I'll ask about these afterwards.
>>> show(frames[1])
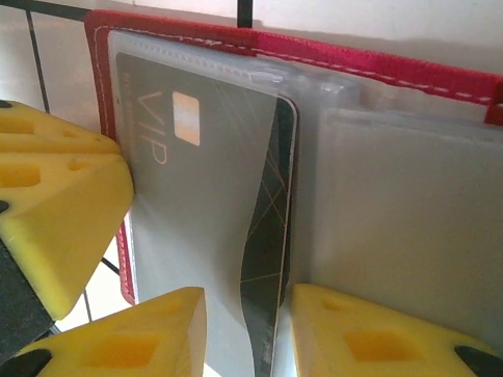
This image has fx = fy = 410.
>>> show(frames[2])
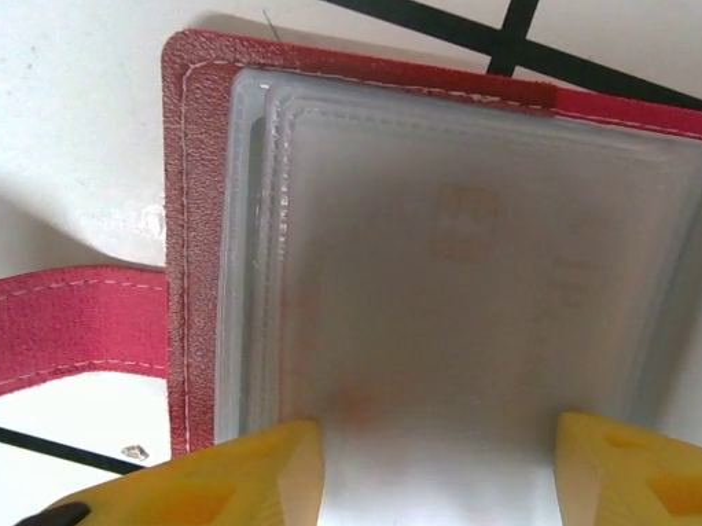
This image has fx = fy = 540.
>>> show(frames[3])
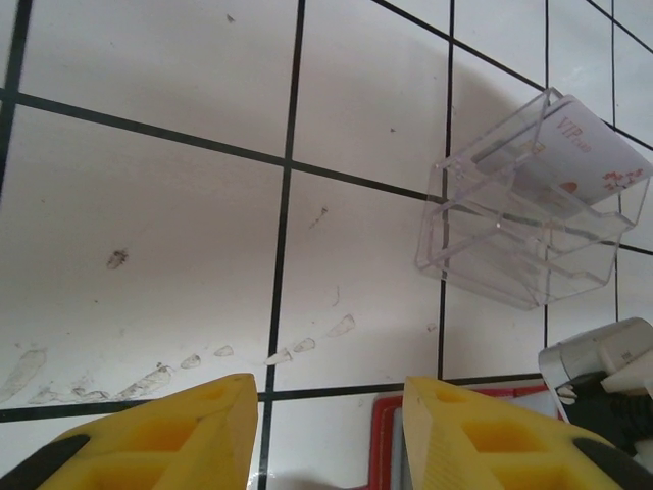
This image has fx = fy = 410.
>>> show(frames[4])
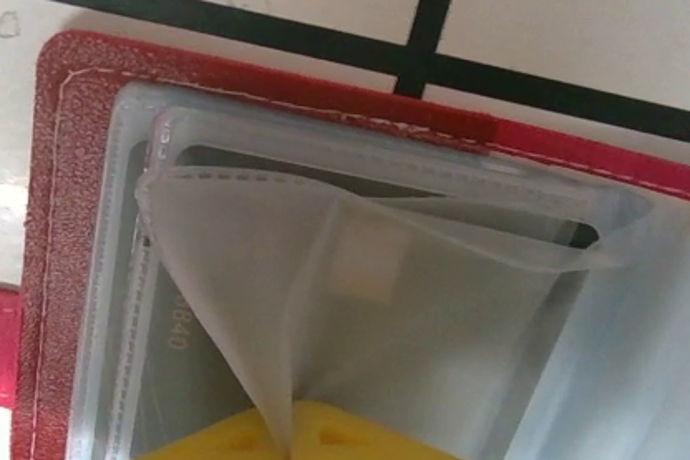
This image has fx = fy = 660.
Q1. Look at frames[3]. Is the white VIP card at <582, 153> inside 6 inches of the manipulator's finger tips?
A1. no

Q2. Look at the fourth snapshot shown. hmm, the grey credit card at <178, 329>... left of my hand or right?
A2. left

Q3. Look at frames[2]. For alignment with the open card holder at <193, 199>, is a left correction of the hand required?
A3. yes

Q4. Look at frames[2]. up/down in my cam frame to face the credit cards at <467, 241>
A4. up

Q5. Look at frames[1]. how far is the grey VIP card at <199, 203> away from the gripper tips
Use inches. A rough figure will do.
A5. ~1 inch

